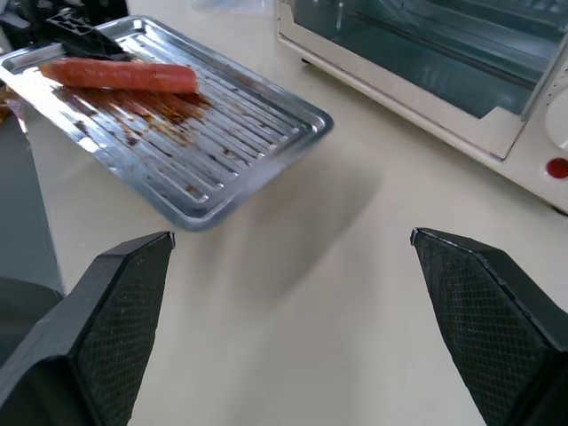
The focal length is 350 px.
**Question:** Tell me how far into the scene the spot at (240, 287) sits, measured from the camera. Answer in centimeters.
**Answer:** Roughly 21.3 cm.

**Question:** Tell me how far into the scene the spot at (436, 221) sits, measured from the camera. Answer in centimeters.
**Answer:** Roughly 24.1 cm.

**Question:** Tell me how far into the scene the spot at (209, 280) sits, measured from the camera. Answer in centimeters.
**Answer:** Roughly 21.8 cm.

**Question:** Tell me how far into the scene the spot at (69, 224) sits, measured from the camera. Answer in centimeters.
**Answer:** Roughly 24.3 cm.

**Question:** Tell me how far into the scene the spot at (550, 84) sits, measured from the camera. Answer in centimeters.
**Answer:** Roughly 19.8 cm.

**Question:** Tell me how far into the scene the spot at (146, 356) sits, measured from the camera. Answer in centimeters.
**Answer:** Roughly 7.8 cm.

